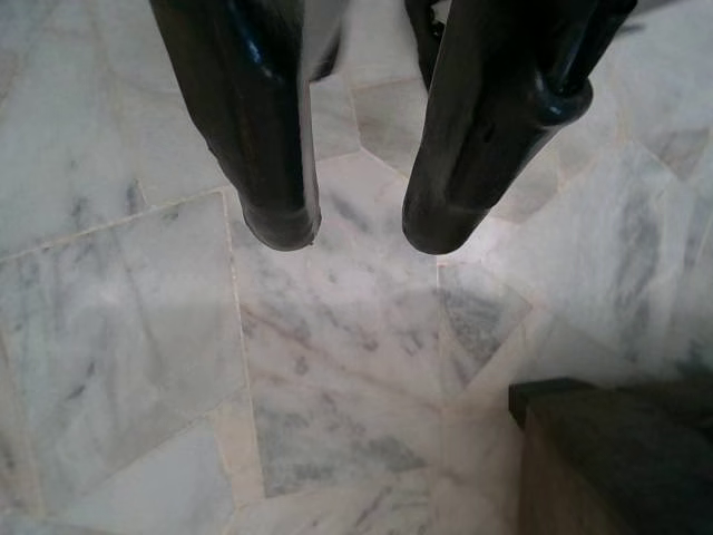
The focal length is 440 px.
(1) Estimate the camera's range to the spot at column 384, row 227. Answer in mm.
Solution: Approximately 671 mm
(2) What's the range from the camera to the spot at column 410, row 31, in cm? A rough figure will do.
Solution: Approximately 63 cm
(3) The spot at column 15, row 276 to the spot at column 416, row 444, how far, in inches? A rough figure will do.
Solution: Approximately 26 in
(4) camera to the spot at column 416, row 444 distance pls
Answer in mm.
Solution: Approximately 752 mm
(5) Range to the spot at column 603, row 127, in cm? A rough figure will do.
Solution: Approximately 72 cm
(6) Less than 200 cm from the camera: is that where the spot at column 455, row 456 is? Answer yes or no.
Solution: Yes
